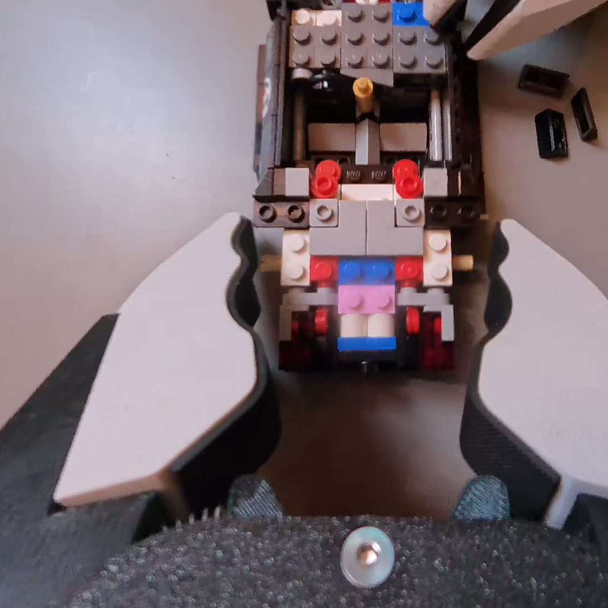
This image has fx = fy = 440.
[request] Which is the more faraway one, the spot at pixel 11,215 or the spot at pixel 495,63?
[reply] spot at pixel 11,215
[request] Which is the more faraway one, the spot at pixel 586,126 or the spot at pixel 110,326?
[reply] spot at pixel 586,126
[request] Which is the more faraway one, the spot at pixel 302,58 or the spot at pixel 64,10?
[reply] spot at pixel 64,10
